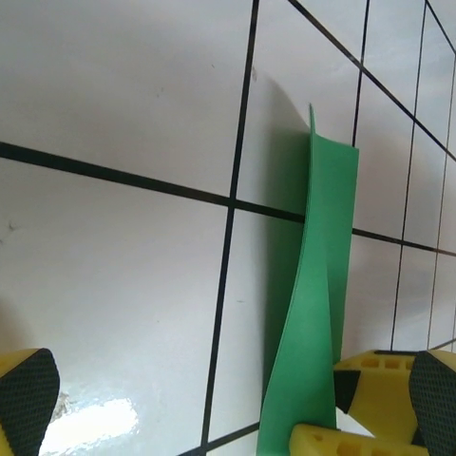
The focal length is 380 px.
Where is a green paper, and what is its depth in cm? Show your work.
Position in the image: (300, 396)
Endpoints: (297, 423), (342, 144)
Span in the image = √((342 − 297)² + (423 − 144)²) = 283 px
Real span ≈ 14.8 cm
Depth = focal length × real span ÷ span in the image = 380 × 14.8 ÷ 283 = 19.9 cm
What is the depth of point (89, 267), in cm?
11.1
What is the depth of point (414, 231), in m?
0.318
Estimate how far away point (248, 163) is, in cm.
15.9
